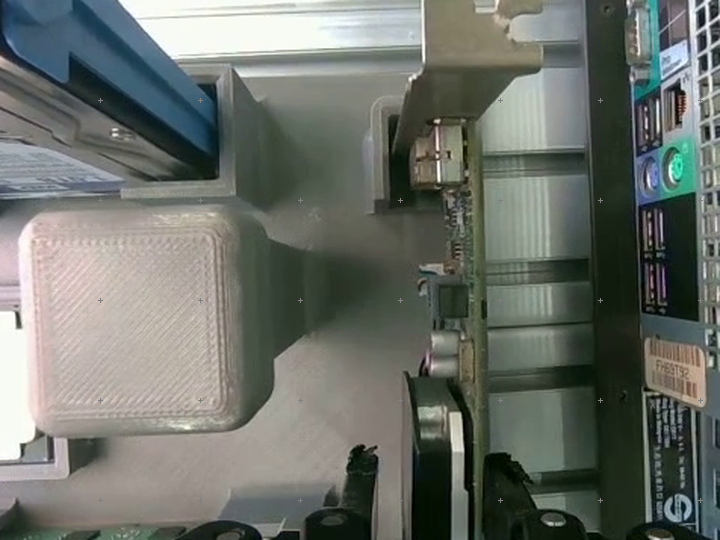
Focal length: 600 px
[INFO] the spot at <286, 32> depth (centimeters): 22.1
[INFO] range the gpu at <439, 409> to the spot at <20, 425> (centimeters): 14.4
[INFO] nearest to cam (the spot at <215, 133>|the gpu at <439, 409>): gpu at <439, 409>
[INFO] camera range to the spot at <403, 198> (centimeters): 20.1
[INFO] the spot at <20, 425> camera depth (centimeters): 20.0
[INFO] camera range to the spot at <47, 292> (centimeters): 7.4
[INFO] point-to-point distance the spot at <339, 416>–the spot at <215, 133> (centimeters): 10.5
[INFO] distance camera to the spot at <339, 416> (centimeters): 21.4
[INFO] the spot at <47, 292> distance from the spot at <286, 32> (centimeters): 17.2
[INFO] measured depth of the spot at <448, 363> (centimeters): 14.4
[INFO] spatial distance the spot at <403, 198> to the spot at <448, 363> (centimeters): 7.4
